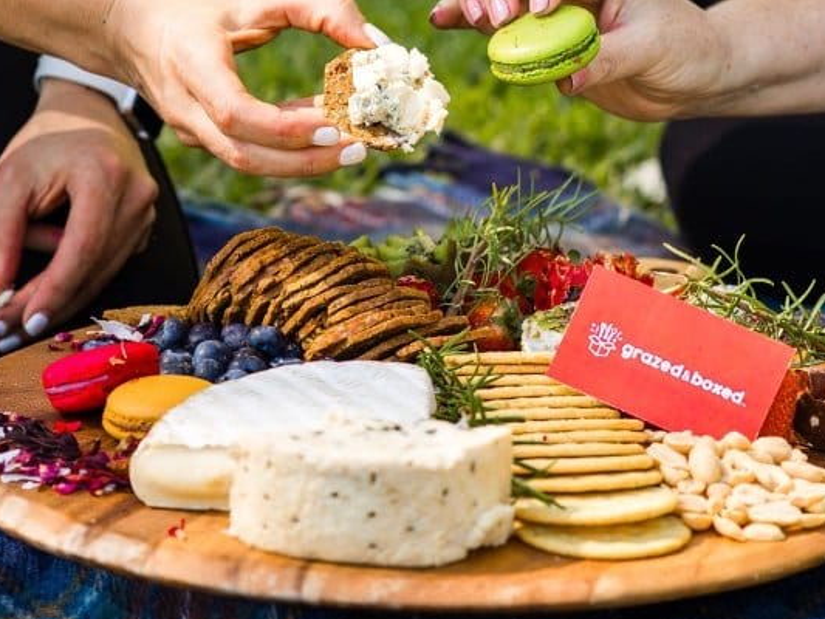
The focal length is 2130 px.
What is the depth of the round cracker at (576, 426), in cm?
203.3
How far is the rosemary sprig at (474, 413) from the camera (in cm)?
203.7
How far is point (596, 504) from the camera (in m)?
1.860
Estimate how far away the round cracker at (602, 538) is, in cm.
184.1
